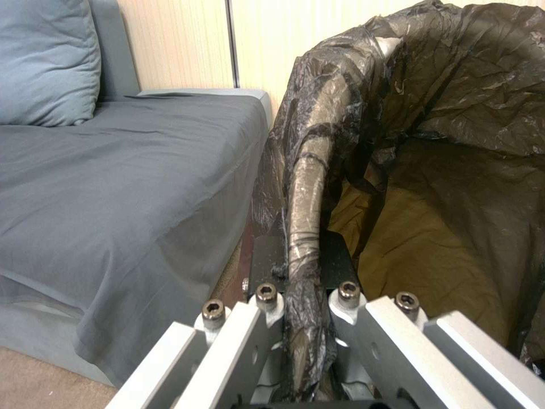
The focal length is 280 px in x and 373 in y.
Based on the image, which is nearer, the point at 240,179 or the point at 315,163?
the point at 315,163

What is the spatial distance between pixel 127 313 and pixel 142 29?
3.008ft

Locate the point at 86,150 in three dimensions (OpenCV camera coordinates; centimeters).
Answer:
(-44.0, -10.5, 65.8)

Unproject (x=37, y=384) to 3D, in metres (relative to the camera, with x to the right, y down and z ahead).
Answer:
(-0.474, 0.268, 0.560)

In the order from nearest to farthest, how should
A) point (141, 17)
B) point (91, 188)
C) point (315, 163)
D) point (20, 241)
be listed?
point (315, 163) → point (20, 241) → point (91, 188) → point (141, 17)

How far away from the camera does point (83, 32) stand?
0.88 meters

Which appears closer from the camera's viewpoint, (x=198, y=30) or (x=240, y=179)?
(x=240, y=179)

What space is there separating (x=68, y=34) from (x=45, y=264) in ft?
2.39

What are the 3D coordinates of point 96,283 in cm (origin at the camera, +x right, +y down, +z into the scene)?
(-24.3, 7.8, 38.4)

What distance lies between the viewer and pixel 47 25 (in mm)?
846

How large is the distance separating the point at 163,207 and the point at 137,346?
0.17 meters

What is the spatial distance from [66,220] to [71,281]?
0.09 m

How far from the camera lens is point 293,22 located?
0.88 meters

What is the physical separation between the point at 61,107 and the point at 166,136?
409 millimetres

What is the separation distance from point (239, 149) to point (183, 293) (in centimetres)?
33.5

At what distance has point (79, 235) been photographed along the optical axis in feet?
1.34

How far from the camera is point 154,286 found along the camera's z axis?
1.367 ft

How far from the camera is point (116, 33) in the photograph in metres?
0.98

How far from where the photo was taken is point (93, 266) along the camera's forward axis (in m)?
0.39

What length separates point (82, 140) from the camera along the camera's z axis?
2.348ft

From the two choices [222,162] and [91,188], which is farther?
[222,162]

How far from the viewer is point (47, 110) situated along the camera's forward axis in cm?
83.0

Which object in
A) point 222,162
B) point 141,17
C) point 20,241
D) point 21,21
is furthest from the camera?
point 141,17
